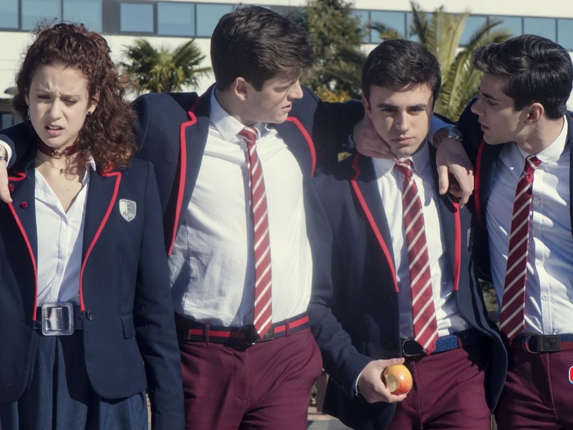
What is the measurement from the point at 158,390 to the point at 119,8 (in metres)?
25.1

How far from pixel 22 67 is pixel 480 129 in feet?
5.94

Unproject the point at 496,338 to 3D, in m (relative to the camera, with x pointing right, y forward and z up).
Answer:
(0.79, 3.37, -0.47)

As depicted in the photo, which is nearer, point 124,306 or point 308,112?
point 124,306

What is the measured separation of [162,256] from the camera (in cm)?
316

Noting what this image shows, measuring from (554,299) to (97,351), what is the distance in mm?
1695

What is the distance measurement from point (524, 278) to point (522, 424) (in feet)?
1.80

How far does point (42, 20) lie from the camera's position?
3.26 metres

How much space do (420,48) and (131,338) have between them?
154 centimetres

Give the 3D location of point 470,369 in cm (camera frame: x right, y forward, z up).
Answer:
(70, 340, -59)

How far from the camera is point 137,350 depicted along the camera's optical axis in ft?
10.2

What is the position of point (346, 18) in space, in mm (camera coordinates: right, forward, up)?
(1733, 25825, 5669)

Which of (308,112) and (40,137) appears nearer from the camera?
(40,137)

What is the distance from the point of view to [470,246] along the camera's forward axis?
353 centimetres

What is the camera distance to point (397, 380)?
316 centimetres

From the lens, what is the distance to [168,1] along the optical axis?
89.7 ft

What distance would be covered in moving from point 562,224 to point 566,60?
2.04 ft

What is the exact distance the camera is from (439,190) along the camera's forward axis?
3.44m

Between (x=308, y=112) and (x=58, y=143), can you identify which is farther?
(x=308, y=112)

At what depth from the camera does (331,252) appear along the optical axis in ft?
11.5

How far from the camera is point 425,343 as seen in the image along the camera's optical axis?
10.9ft
